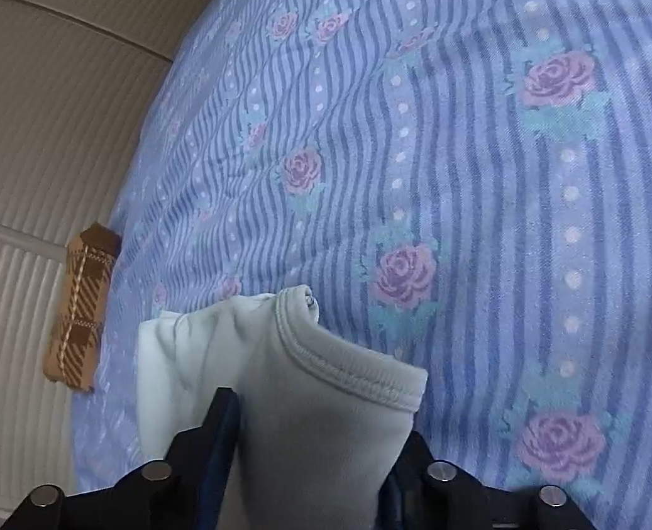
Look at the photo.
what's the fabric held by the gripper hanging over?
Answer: It's over a striped, flower-printed sheet.
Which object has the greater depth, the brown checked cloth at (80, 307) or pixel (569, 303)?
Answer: the brown checked cloth at (80, 307)
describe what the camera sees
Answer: A black gripper holds a pale piece of fabric over a blue striped sheet with rose prints, with a folded brown checked item off to the left on a ribbed beige surface.
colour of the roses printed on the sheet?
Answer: pinkish purple
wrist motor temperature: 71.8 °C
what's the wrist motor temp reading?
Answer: 71.8 °C
